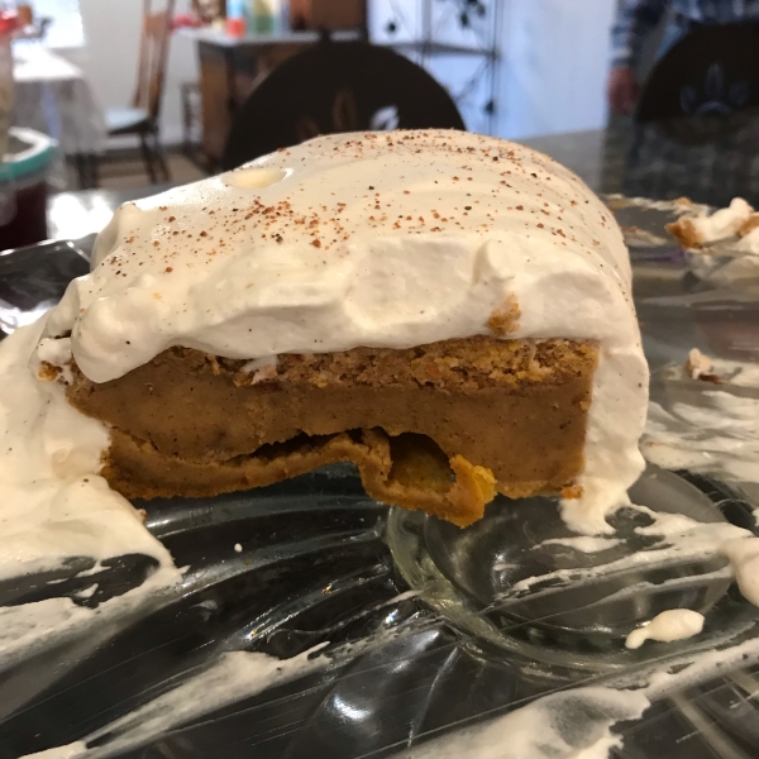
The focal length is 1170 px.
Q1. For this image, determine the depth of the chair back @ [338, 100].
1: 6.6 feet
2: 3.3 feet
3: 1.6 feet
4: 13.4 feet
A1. 1

